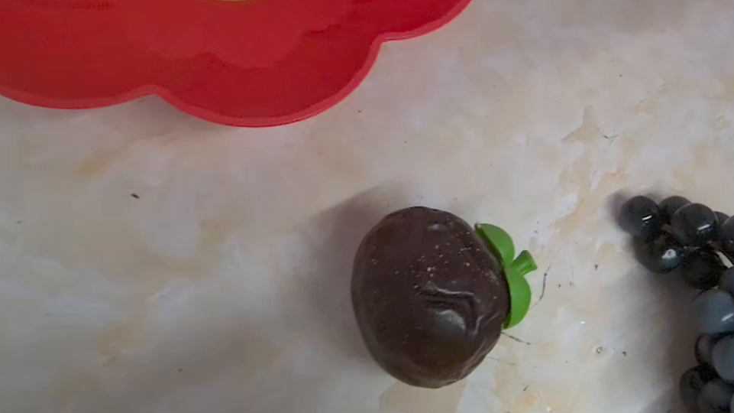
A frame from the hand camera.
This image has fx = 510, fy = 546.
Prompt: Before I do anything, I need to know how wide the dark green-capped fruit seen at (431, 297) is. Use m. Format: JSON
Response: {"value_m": 0.055}

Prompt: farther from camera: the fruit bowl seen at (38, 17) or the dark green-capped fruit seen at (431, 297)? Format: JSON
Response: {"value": "fruit bowl"}

